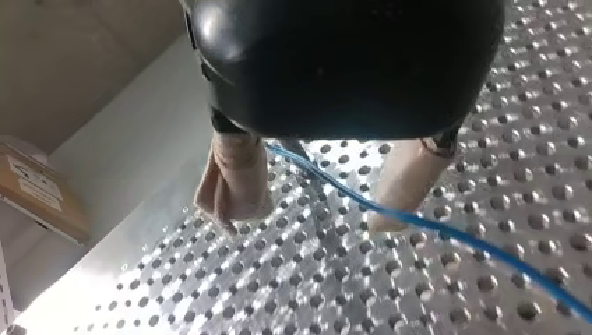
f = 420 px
Which would the camera see as farther away: the spot at (541, 212) or the spot at (67, 90)? Return JSON.
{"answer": "spot at (67, 90)"}
What's the depth to the spot at (555, 176), in meters? Return JSON.
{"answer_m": 0.21}
The spot at (16, 226) is less than 0.72 meters from camera, true? Return JSON.
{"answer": false}
Is the spot at (83, 320) more in the foreground than the spot at (98, 18)? Return JSON.
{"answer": true}
What's the range from the camera to the spot at (32, 159), in meters? Return JSON.
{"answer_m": 1.70}
how far the spot at (32, 159) from the spot at (98, 18)
[meters] Return JSON.
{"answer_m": 0.84}
